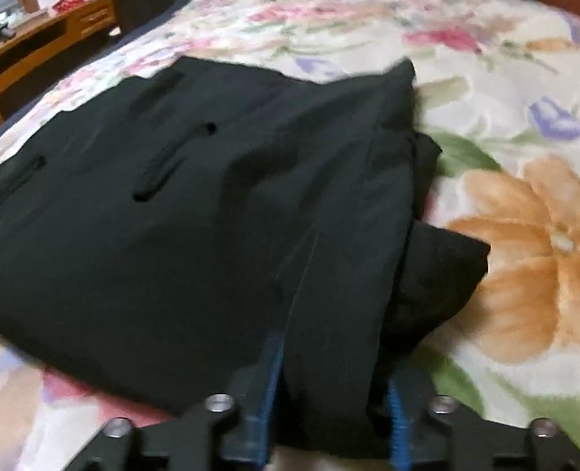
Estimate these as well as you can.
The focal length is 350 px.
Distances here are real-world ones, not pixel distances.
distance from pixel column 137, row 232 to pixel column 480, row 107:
0.28 metres
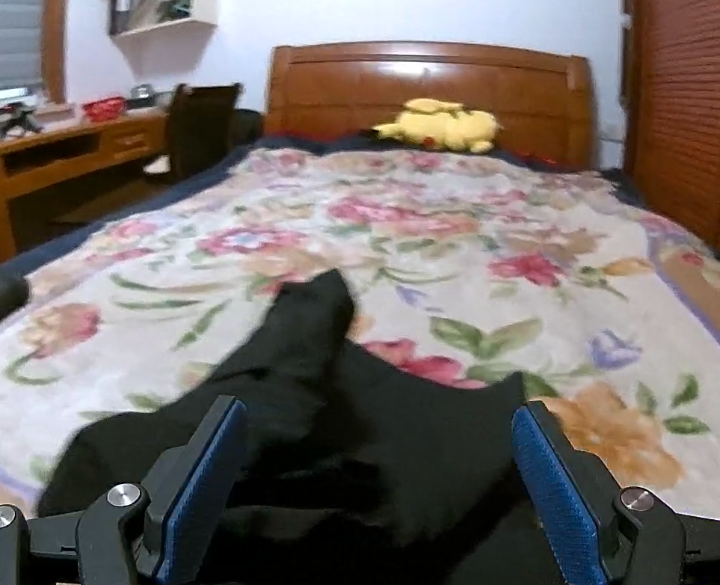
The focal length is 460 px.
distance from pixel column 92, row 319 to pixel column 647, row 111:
1.69 metres
